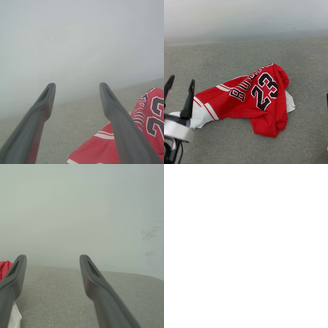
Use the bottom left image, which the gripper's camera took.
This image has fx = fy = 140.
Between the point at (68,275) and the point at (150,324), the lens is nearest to the point at (150,324).
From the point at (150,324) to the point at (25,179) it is 63.0 cm.
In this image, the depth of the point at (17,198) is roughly 55.5 cm.
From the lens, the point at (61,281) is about 38.3 cm away.
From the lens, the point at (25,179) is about 53.8 cm away.
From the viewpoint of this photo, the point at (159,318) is 32.1 cm away.
